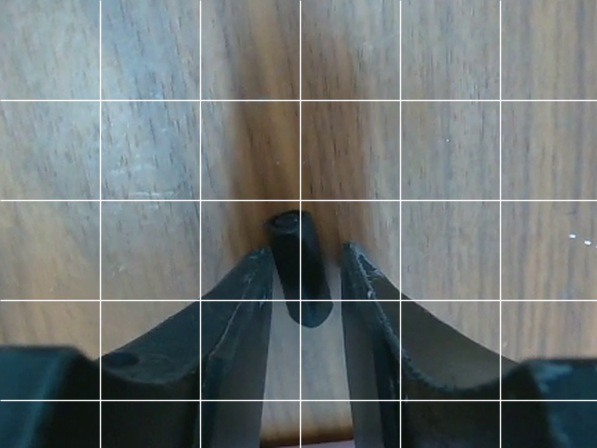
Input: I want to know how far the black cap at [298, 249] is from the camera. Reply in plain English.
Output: It's 14.2 cm away.
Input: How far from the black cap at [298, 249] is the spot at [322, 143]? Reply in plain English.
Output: Roughly 2.8 cm.
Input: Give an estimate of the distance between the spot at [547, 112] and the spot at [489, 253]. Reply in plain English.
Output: Just about 4.3 cm.
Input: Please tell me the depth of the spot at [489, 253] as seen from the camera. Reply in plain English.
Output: The spot at [489, 253] sits about 15.6 cm away.
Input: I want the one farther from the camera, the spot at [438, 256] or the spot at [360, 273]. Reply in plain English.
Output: I think the spot at [438, 256].
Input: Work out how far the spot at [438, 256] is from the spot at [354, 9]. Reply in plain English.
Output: They're about 7.2 cm apart.
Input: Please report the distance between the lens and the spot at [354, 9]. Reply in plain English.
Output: 12.6 cm or so.
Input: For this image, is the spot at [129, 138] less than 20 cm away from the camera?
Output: Yes
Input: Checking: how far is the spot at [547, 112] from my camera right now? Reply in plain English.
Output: Its depth is about 14.0 cm.
